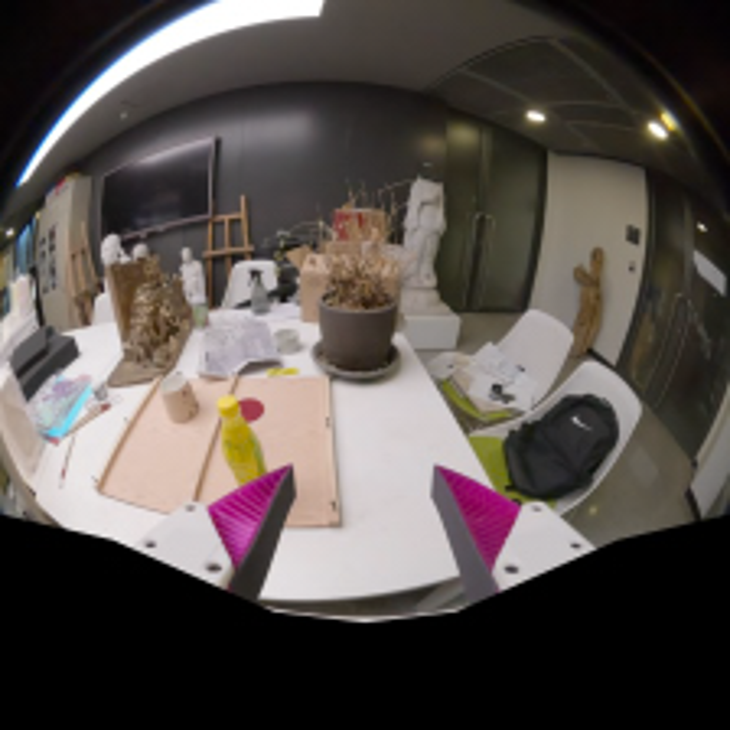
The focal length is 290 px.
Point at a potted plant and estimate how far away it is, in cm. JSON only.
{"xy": [360, 317], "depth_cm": 73.0}
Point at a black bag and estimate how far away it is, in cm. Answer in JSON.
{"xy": [562, 451], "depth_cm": 76.8}
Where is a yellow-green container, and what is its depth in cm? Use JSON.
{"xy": [239, 441], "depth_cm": 36.5}
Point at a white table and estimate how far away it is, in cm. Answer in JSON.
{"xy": [376, 441], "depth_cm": 62.1}
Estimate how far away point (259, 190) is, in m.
2.201
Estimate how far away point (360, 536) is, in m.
0.421
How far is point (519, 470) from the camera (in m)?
0.845
